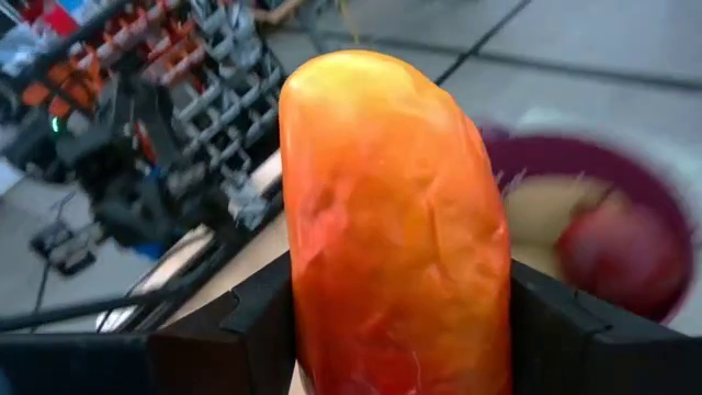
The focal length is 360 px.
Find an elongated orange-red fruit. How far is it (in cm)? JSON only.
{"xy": [398, 226], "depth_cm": 7.3}
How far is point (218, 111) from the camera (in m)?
2.148
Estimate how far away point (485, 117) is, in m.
1.808
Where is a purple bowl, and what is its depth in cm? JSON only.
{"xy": [534, 155], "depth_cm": 23.6}
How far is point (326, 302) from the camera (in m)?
0.076
